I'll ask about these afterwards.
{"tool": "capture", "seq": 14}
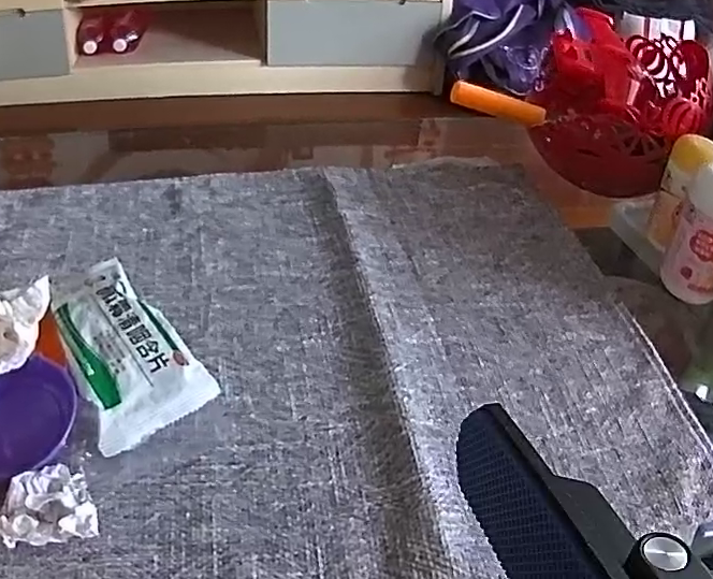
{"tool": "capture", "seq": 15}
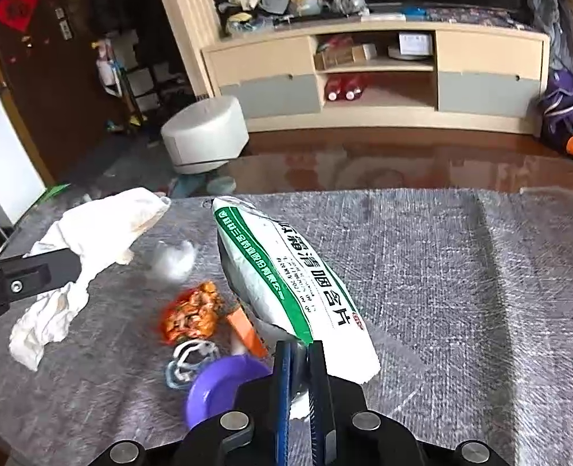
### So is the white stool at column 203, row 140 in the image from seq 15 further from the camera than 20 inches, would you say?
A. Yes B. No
A

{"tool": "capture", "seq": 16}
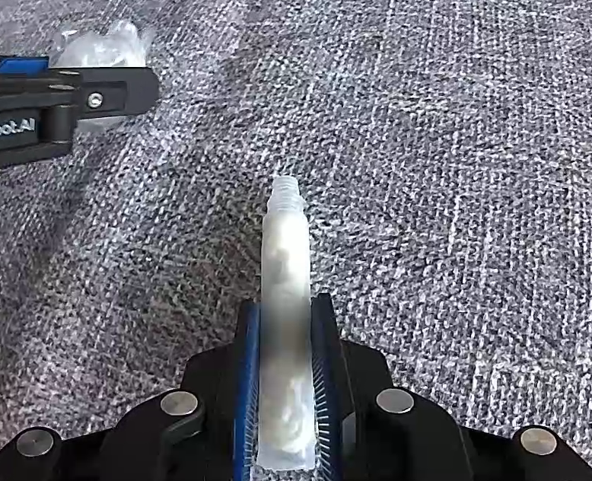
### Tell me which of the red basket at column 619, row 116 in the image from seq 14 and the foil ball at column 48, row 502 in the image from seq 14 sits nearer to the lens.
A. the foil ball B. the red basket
A

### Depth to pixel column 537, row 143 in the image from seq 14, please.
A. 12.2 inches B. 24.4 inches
B

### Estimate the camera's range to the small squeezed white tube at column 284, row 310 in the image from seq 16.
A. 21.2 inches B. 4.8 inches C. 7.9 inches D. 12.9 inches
B

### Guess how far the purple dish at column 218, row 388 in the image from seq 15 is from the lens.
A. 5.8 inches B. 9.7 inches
B

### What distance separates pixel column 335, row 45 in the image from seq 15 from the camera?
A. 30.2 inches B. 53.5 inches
B

